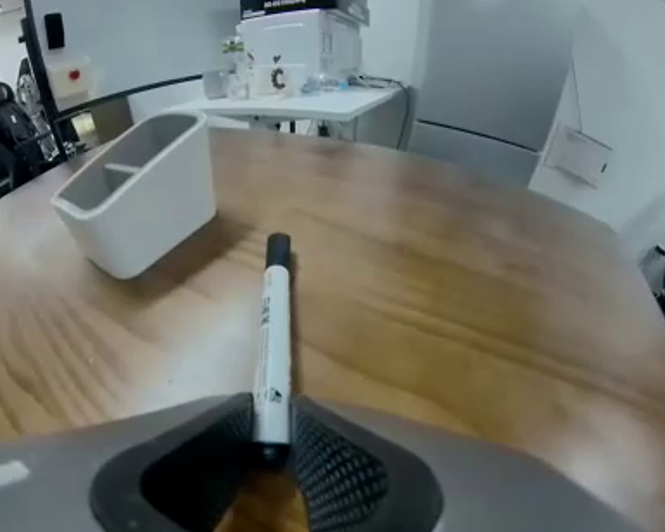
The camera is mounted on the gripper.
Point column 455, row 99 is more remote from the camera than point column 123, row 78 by 27 centimetres.
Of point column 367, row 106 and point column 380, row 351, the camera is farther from point column 367, row 106.
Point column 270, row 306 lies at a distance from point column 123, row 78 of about 100 centimetres.
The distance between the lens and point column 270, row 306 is 14 centimetres.
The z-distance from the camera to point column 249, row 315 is 15 centimetres.
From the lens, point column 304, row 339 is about 15 centimetres away.
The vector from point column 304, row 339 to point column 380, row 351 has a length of 4 centimetres.
